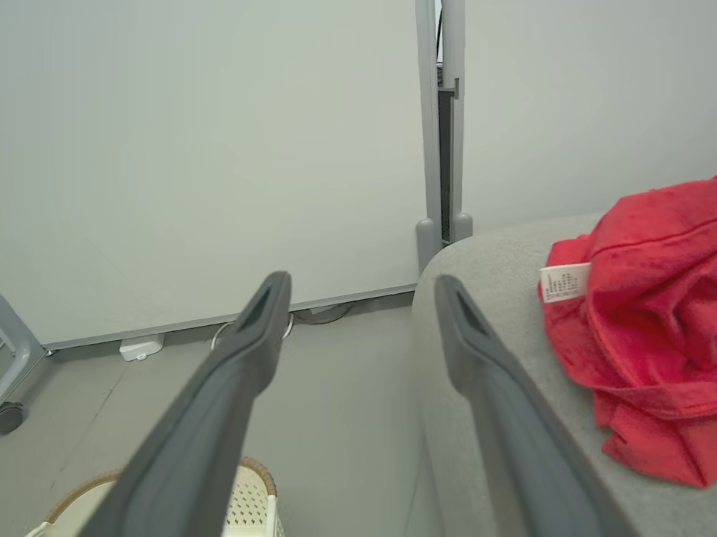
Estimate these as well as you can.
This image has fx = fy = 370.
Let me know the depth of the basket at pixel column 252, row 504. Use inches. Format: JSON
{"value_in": 19.6}
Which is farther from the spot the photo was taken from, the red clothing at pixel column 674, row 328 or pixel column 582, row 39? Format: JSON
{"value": "pixel column 582, row 39"}
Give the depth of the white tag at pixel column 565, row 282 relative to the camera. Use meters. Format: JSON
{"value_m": 0.235}
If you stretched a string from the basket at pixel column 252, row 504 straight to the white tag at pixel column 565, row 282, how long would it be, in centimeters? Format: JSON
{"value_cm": 49.9}
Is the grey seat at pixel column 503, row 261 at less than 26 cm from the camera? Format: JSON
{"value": false}
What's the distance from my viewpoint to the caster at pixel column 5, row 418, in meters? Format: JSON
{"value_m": 0.738}
